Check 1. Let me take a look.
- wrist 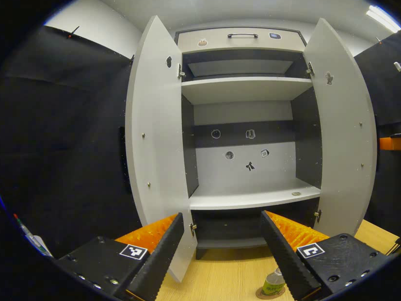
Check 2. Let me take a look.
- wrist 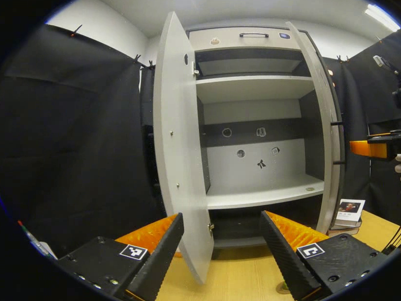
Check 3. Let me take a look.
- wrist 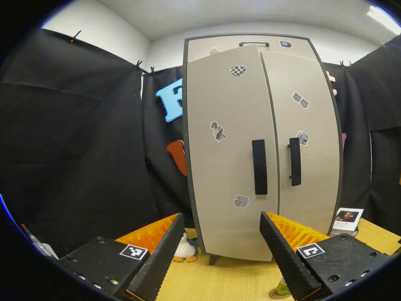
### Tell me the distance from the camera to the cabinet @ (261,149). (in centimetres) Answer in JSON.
{"result_cm": 36.8}

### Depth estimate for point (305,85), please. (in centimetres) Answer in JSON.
{"result_cm": 35.3}

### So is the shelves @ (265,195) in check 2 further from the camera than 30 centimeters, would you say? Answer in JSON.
{"result": true}

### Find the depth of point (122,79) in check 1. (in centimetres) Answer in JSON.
{"result_cm": 92.8}

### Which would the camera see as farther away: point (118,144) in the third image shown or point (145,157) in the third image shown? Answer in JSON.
{"result": "point (145,157) in the third image shown"}

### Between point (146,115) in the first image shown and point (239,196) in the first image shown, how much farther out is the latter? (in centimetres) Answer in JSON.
{"result_cm": 25.5}

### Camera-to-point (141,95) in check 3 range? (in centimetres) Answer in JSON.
{"result_cm": 111.5}

